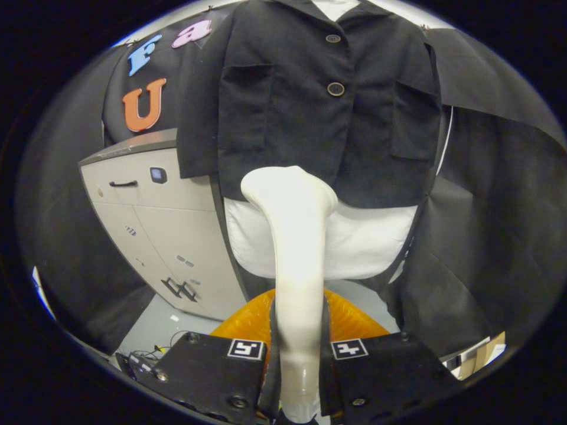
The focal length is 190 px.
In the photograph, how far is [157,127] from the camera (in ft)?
2.090

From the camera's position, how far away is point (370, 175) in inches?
9.98

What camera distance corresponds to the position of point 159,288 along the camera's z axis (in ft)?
2.218

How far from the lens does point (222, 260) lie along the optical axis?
451 mm

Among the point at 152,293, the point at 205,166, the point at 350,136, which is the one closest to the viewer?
the point at 350,136

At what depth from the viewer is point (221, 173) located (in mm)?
256

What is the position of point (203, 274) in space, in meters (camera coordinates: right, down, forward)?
(-0.248, 0.212, 0.514)

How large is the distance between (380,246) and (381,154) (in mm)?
182

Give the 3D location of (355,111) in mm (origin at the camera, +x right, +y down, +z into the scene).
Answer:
(95, -161, 211)

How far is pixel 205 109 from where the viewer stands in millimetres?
219

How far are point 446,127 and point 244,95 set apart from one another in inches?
34.82

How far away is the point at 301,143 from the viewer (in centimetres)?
23.4

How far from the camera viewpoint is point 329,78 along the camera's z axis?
188mm

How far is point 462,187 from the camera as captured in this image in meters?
0.520

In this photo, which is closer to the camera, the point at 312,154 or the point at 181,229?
the point at 312,154

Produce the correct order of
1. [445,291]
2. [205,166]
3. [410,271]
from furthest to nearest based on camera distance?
[410,271], [445,291], [205,166]

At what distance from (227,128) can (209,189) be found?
0.447ft

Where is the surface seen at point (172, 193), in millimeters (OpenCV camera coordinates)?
(-225, -43, 335)

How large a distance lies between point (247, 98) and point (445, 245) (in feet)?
3.078

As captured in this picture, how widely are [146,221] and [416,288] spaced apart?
3.918 feet

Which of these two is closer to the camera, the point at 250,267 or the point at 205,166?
the point at 205,166

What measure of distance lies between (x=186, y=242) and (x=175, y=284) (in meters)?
0.354

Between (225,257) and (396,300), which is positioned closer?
(225,257)
